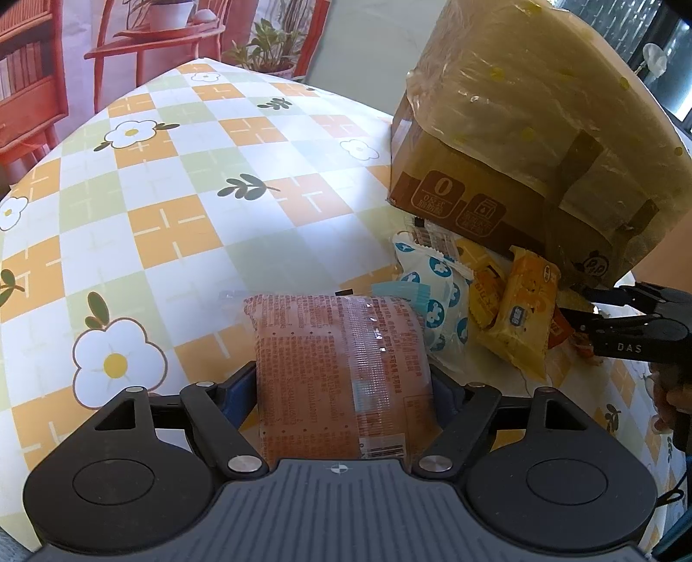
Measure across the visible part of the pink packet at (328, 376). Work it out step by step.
Physical size ≈ 7.0 cm
Endpoints: (257, 384), (428, 366)
Size in the image = √((428 - 257)² + (384 - 366)²) = 172 px
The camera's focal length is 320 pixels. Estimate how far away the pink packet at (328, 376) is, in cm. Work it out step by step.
Depth = focal length · physical size / size in the image = 320 · 7.0 / 172 = 13.0 cm
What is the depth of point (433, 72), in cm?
22.5
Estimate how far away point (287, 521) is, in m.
0.045
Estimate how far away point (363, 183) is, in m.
0.287
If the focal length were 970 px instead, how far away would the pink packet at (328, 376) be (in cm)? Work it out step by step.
Depth = focal length · physical size / size in the image = 970 · 7.0 / 172 = 39.5 cm
